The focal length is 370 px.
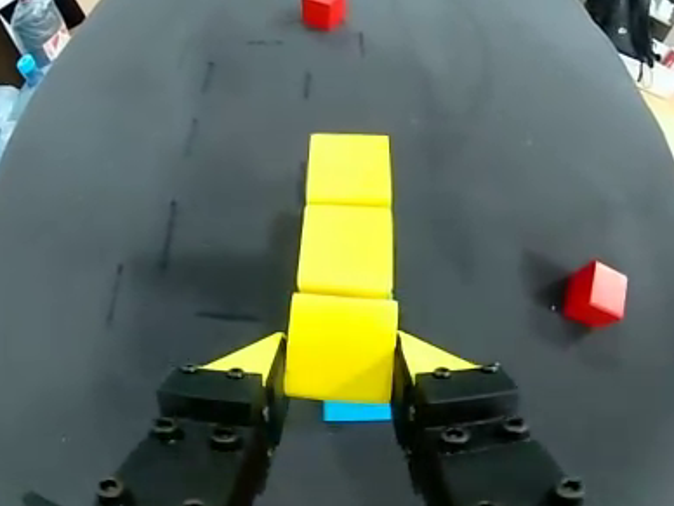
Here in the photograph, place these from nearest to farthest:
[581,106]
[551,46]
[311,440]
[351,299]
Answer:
[351,299] → [311,440] → [581,106] → [551,46]

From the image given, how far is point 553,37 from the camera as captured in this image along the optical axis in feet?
1.015

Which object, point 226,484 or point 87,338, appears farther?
point 87,338

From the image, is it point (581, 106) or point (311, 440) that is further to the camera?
point (581, 106)

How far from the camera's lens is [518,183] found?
23.7 centimetres

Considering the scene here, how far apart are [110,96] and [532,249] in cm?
36.2

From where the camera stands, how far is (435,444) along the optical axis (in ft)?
0.221

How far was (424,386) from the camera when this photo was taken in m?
0.081

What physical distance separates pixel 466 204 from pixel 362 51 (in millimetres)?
164

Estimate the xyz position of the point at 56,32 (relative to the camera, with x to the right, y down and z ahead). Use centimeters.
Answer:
(-142.9, -103.1, 117.0)

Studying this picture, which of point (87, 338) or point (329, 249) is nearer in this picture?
point (329, 249)

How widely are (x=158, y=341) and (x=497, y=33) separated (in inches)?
15.87

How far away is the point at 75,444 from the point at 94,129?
242 millimetres

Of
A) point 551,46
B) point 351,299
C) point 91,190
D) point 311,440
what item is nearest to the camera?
point 351,299

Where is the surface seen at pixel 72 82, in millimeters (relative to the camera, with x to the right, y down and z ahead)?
(-270, -159, 267)

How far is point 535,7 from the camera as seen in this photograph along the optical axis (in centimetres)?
33.2

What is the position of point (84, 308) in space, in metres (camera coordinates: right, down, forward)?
(-0.163, 0.042, 0.196)

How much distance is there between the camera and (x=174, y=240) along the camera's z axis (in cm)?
21.6

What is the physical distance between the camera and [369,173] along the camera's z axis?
132mm

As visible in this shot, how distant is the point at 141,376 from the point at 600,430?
0.944 ft

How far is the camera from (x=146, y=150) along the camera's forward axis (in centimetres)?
23.9

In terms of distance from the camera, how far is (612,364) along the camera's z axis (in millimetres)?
190

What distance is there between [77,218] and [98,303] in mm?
70
